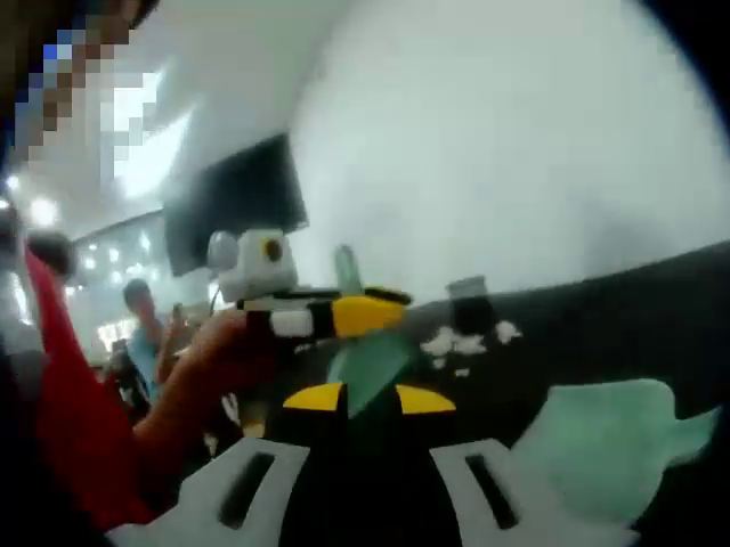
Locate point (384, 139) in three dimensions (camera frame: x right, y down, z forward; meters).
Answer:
(0.069, -0.570, 0.909)

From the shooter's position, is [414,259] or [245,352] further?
[414,259]

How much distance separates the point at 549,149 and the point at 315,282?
1930mm

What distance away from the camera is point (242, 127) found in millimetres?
1287

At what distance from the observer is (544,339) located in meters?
0.275

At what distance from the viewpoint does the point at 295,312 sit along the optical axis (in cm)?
17.1

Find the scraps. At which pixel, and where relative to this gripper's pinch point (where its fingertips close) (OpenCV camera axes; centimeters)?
(463, 340), offset (16.0, 6.4, 27.4)

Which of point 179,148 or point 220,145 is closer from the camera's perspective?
point 179,148

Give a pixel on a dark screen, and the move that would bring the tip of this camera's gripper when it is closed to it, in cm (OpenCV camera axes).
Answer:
(234, 205), offset (-46.8, -28.9, 58.1)

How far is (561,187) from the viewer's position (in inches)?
16.97

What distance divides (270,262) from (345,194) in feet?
3.764

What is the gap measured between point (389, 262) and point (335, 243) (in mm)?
537

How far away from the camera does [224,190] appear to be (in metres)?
0.700

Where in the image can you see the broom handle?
(346, 268)

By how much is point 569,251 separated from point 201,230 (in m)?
1.149

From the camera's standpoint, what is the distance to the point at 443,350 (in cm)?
39.2

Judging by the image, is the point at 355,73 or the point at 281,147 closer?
the point at 281,147

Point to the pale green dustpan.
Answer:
[606,440]

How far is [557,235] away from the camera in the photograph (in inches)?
18.91

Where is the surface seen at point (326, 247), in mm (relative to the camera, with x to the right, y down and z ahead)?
(-294, -186, 1674)

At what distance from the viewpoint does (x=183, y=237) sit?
707 millimetres
